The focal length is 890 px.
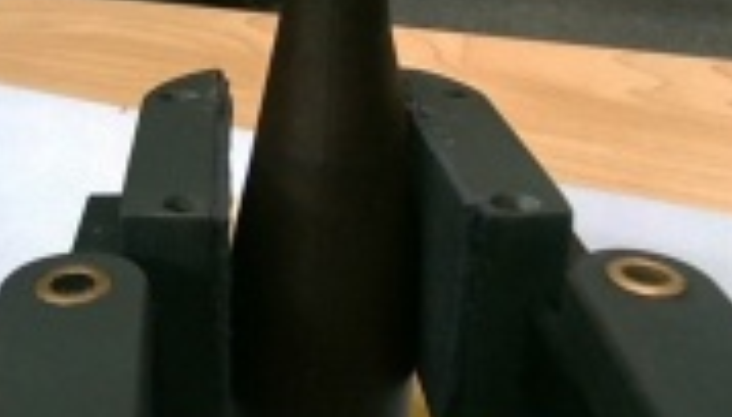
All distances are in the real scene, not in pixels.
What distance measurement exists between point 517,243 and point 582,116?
327 millimetres

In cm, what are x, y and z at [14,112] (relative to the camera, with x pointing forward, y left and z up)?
(43.2, 17.9, 4.9)

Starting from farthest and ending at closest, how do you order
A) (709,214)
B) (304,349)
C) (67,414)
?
(709,214) → (304,349) → (67,414)

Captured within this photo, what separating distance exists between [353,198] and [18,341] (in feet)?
0.12

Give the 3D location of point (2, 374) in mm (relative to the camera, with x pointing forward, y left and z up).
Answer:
(61, 26, -12)

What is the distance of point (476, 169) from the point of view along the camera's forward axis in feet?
0.28

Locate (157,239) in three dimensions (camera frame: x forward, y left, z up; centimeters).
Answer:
(7.7, 1.8, -0.3)

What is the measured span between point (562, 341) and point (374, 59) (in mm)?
32

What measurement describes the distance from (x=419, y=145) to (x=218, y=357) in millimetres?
30

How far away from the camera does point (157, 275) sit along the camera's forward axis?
7.7cm

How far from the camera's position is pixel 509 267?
0.260 ft

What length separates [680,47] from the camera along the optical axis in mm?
1361

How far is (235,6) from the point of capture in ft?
4.84

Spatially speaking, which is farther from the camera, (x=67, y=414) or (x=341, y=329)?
(x=341, y=329)

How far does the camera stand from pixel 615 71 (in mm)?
407

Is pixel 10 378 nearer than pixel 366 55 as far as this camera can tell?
Yes

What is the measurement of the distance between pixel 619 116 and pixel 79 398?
14.03 inches

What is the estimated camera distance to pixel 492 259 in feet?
0.26

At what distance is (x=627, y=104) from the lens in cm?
39.3

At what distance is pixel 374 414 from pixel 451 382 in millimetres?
10

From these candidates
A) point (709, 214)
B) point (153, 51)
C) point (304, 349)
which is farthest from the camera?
point (153, 51)

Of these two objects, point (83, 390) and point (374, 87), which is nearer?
point (83, 390)

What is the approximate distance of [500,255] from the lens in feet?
0.26
